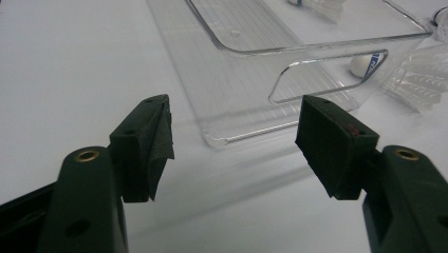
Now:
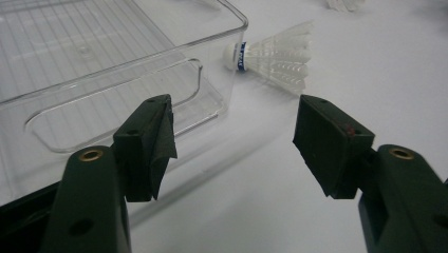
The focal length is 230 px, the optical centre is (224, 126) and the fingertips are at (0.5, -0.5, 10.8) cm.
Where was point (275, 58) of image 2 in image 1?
[413, 71]
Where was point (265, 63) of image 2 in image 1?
[399, 75]
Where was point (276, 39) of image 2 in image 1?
[415, 54]
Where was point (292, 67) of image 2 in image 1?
[431, 81]
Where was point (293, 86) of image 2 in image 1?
[422, 100]
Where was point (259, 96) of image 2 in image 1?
[383, 103]
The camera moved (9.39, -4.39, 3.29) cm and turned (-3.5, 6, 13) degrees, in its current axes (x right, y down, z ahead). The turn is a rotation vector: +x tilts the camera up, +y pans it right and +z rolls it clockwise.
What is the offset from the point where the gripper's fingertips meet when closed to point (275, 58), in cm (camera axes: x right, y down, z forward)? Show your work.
In image 1: (413, 71)
Lens distortion: small
With the camera's turn undone = (413, 71) rotated by (3.5, -6, -13) degrees = (362, 24)
Disparity in x = 362 - 275 = 87 px
Pixels from centre = 362 - 224 = 138 px
Depth = (focal length × move right - pixels from centre × move ahead) / disparity = (230 × 9.39 - 138 × 3.29) / 87 = (2159.7 - 454.02) / 87 = 1705.68 / 87 = 19.6 cm
Right of the camera = (x - centre x) × depth / focal length = (275 - 224) × 19.6 / 230 = 4.3 cm
Down from the camera = (y - centre y) × depth / focal length = (58 - 126) × 19.6 / 230 = -5.8 cm
Offset = (right, down, depth) - fingertips = (4.3, -5.8, 19.6) - (0.5, -0.5, 10.8) = (3.8, -5.3, 8.8) cm
If I closed now, would that point be between the fingertips? no
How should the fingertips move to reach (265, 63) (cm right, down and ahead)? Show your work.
In image 1: (399, 75)
Lens distortion: small
With the camera's turn undone = (399, 75) rotated by (3.5, -6, -13) degrees = (351, 30)
Disparity in x = 351 - 265 = 86 px
Pixels from centre = 351 - 224 = 127 px
Depth = (focal length × move right - pixels from centre × move ahead) / disparity = (230 × 9.39 - 127 × 3.29) / 86 = (2159.7 - 417.83) / 86 = 1741.87 / 86 = 20.3 cm
Right of the camera = (x - centre x) × depth / focal length = (265 - 224) × 20.3 / 230 = 3.6 cm
Down from the camera = (y - centre y) × depth / focal length = (63 - 126) × 20.3 / 230 = -5.6 cm
Offset = (right, down, depth) - fingertips = (3.6, -5.6, 20.3) - (0.5, -0.5, 10.8) = (3.1, -5.1, 9.5) cm
If I closed now, would that point be between the fingertips? no
